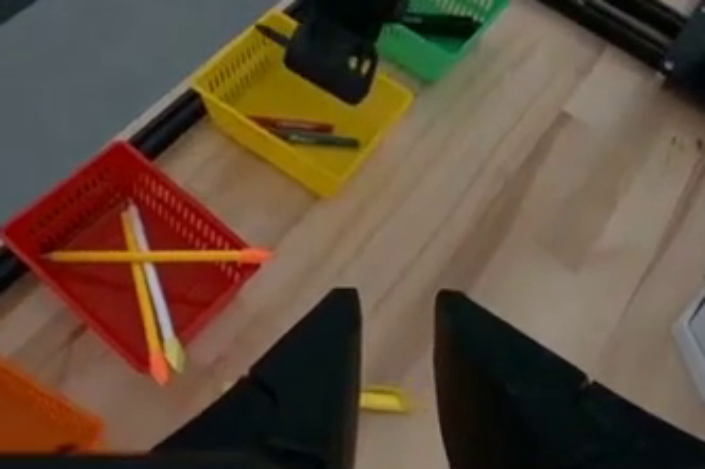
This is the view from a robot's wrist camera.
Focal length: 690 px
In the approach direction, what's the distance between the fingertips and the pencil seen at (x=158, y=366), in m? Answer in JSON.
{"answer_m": 0.270}

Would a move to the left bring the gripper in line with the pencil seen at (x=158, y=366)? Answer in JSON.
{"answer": true}

